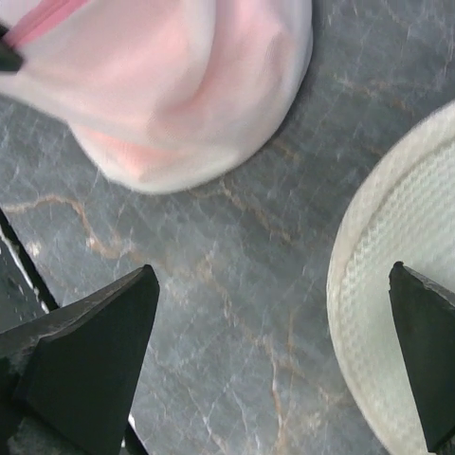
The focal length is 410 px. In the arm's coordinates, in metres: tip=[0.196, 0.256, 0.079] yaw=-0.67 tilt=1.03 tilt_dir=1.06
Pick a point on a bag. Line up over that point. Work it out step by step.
Bag: at (165, 76)
Going straight down, the gripper lands at: (307, 275)
Gap right in the picture ≈ -0.053 m
Gap up in the picture ≈ 0.088 m
Picture right, in the arm's axes = (cos(yaw), sin(yaw)) = (cos(-0.67), sin(-0.67)) = (0.784, -0.621)
Picture up, in the arm's axes = (-sin(yaw), cos(yaw)) = (0.621, 0.784)
Move = gap right · picture right + gap up · picture up = -0.053 · (0.784, -0.621) + 0.088 · (0.621, 0.784) = (0.013, 0.102) m
New position = tip + move = (0.196, 0.256) + (0.013, 0.102) = (0.209, 0.358) m
Length of the move = √(0.013² + 0.102²) = 0.103 m
Lined up before the move (within 0.02 m)? 0.103 ≥ 0.02, so no
